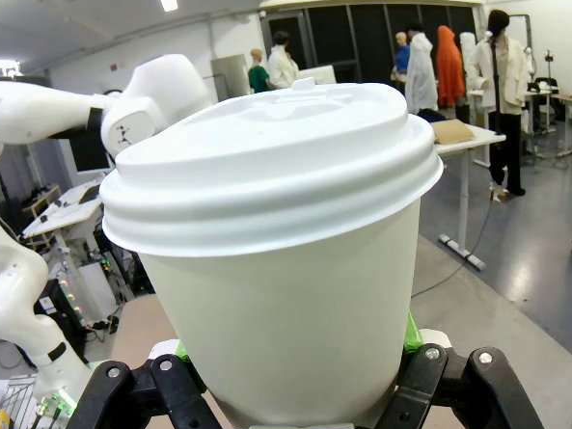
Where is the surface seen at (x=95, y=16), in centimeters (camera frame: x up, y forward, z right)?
(247.7, 342.9, -237.6)

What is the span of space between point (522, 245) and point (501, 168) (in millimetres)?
927

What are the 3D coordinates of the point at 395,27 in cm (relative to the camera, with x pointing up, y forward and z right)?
(362.9, 592.3, 214.7)

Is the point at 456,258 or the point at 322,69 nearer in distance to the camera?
the point at 456,258

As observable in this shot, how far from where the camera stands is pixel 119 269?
213.7cm

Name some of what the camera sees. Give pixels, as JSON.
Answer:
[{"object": "tall cup", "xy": [280, 266]}]

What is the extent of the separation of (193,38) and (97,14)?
7.580 ft

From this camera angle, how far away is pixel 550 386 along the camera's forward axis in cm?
109.5

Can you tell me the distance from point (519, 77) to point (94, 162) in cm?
358.1

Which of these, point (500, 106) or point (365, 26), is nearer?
point (500, 106)

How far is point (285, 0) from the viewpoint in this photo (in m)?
5.31

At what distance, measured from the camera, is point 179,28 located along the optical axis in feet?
17.75

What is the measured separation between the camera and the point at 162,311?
81.0cm

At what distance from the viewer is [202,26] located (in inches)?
215.95

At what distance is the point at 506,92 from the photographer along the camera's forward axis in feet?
7.41

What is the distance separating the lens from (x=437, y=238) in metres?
2.47

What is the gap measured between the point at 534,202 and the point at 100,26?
5.68 m

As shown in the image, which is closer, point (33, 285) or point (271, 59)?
point (33, 285)
